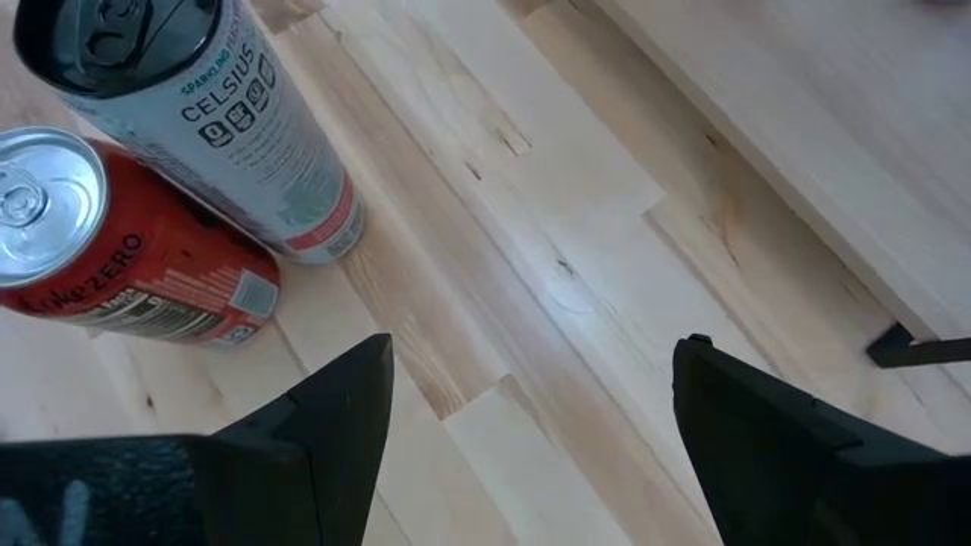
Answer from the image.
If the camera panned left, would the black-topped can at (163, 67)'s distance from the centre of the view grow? no
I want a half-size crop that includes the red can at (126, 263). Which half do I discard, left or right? right
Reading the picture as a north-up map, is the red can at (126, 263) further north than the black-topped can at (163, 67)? no
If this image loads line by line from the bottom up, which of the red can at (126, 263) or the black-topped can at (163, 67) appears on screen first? the red can
